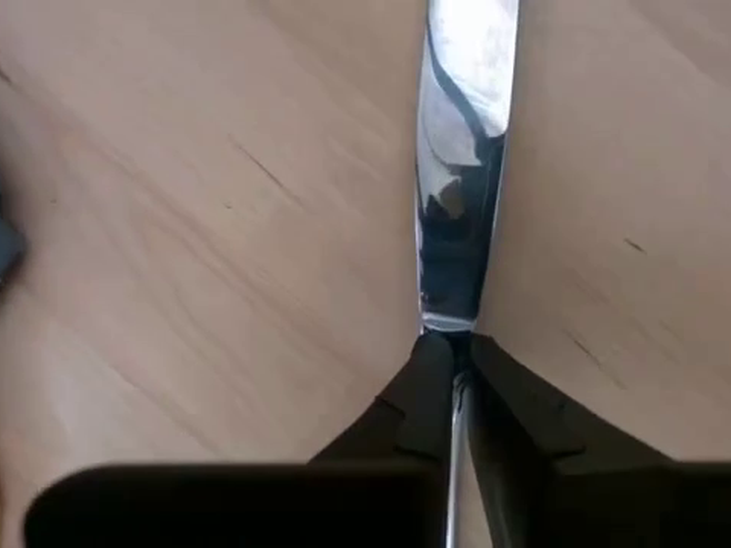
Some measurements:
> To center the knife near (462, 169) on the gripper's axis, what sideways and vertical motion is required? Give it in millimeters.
Left: 1 mm, up: 40 mm.
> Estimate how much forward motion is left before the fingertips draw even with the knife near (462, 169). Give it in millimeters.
6 mm.
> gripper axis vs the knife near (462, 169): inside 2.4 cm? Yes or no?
No.
